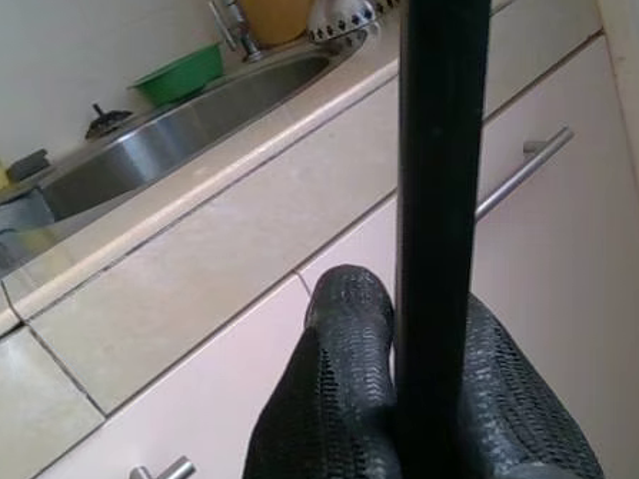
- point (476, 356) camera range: 2.6 inches
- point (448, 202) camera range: 2.2 inches
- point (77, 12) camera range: 33.0 inches
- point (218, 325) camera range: 14.3 inches
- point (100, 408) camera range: 13.0 inches
